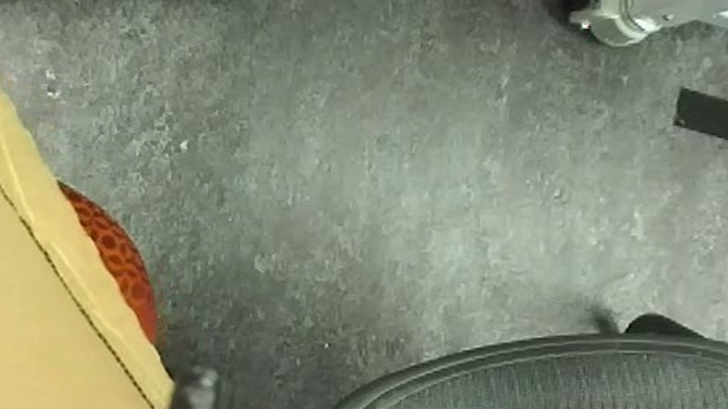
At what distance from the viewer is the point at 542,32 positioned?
1.298 m

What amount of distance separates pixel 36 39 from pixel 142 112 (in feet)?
0.467

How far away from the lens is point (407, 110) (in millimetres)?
1253

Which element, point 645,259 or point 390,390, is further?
point 645,259

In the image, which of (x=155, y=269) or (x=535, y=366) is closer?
(x=535, y=366)

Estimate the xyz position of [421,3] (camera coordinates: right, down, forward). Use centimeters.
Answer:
(6.8, -24.3, 125.8)

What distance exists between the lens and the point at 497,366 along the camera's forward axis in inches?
33.51

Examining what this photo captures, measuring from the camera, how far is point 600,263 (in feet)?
4.323

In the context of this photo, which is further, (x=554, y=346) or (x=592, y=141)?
(x=592, y=141)

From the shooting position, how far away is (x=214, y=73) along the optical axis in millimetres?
1192

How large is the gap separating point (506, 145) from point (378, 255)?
21.5cm

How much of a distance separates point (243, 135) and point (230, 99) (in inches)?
1.75

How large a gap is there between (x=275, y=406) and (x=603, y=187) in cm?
50.3

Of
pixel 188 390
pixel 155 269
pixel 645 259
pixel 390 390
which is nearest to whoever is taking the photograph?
pixel 188 390

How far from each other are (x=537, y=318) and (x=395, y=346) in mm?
191

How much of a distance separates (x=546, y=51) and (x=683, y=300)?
1.223 feet

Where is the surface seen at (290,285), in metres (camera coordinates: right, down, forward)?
(-0.089, 0.098, 1.207)

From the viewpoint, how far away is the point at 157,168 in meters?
1.172

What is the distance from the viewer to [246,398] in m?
1.186

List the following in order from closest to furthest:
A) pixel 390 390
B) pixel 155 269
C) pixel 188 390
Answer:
pixel 188 390
pixel 390 390
pixel 155 269

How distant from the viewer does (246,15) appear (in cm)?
120.3

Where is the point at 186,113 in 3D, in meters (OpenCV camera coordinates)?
(-0.208, -0.106, 1.183)

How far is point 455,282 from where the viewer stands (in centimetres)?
126.5
